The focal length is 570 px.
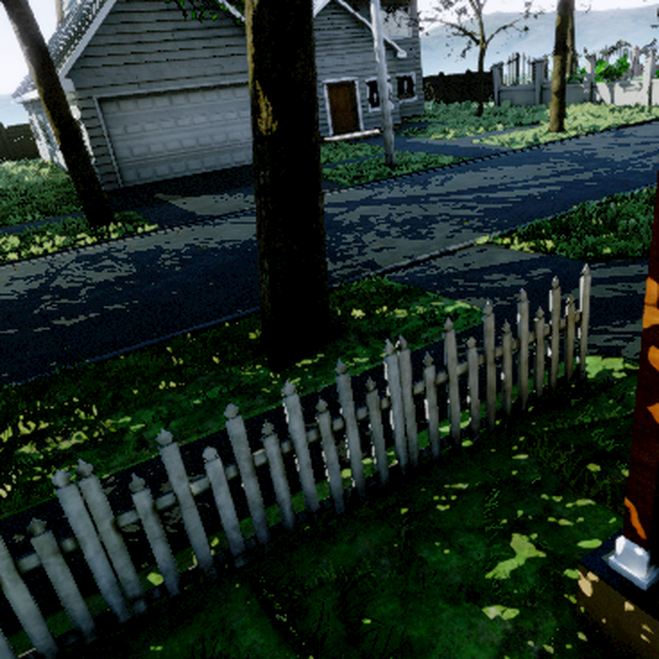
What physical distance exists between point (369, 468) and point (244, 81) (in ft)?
55.7

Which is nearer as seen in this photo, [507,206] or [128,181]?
[507,206]

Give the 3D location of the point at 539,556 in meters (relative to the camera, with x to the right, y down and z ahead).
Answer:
(1.26, 1.35, 3.25)

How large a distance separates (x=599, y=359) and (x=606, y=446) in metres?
1.53

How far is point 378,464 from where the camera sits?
403 centimetres

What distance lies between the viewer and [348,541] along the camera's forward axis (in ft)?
12.1

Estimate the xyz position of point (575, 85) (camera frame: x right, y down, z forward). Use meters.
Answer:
(12.87, -12.69, 28.87)

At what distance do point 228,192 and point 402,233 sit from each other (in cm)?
795

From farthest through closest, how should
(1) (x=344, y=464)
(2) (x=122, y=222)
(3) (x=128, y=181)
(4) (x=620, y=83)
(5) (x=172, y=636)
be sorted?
1. (4) (x=620, y=83)
2. (3) (x=128, y=181)
3. (2) (x=122, y=222)
4. (1) (x=344, y=464)
5. (5) (x=172, y=636)

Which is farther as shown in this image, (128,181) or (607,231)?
(128,181)

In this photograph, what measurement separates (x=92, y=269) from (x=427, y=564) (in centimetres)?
1007

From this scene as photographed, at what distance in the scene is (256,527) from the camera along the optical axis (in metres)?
3.67

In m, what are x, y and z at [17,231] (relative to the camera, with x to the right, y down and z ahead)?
(-7.83, -2.46, 15.67)

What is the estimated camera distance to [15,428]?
239 inches

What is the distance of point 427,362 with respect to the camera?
13.1ft

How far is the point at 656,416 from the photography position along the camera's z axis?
7.13 feet

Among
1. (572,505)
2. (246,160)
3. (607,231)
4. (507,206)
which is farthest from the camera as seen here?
(246,160)

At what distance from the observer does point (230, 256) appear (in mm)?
11163

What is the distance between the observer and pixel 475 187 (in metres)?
14.2

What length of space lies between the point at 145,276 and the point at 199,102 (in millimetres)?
9755

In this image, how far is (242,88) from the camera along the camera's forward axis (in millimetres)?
18810

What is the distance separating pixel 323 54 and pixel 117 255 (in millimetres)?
16403
